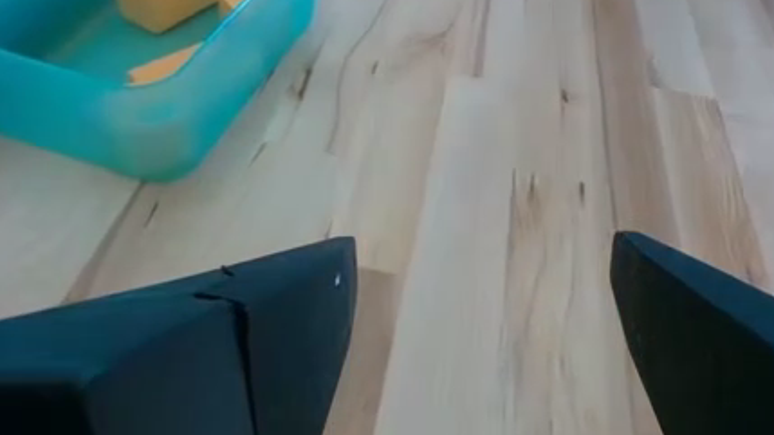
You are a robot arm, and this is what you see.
> how far is the translucent glossy teal plastic bin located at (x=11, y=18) in front of gripper along the direction its pointing
Reply in plain English.
Roughly 20.5 centimetres ahead of the tips.
> Camera view: the translucent glossy teal plastic bin left or right of the gripper? Reply in plain English.
The translucent glossy teal plastic bin? left.
